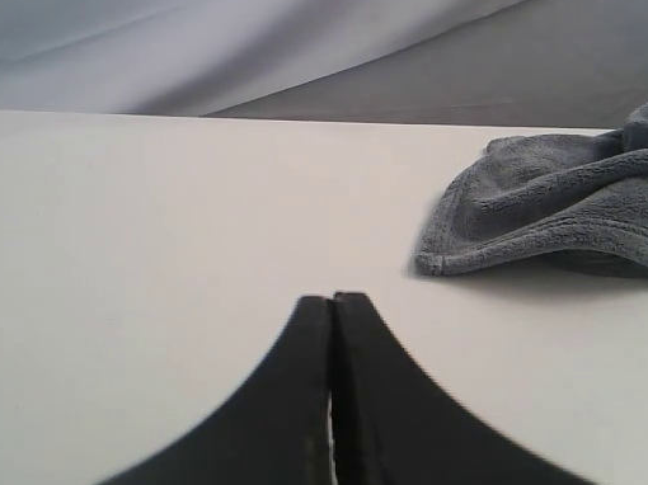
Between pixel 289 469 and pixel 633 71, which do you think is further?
pixel 633 71

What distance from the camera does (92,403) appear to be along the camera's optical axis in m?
0.367

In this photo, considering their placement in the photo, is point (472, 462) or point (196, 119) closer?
point (472, 462)

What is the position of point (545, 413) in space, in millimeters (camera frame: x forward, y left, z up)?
(352, -121, -93)

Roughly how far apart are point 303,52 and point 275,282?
2.413 ft

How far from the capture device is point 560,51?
1.072 metres

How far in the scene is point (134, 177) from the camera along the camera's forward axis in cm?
59.5

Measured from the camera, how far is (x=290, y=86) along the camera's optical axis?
1134 mm

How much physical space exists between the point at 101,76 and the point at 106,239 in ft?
2.481

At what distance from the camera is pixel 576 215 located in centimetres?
43.4

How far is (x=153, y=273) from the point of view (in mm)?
467

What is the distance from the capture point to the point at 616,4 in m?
1.027

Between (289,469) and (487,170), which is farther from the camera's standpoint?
(487,170)

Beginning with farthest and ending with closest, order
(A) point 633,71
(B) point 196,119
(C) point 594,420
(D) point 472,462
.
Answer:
1. (A) point 633,71
2. (B) point 196,119
3. (C) point 594,420
4. (D) point 472,462

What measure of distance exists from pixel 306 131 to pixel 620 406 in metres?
0.424

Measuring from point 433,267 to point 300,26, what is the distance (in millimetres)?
741

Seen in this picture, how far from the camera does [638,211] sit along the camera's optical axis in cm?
43.5

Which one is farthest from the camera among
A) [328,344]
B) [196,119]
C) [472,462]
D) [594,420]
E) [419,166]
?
[196,119]

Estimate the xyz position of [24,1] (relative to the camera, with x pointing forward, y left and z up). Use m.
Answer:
(1.088, 0.527, 0.424)

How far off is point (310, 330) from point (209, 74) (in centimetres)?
110.4

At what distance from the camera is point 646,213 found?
43.5 centimetres

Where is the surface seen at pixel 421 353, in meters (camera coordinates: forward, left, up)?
(0.390, -0.060, -0.068)

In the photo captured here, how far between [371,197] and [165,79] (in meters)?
0.732
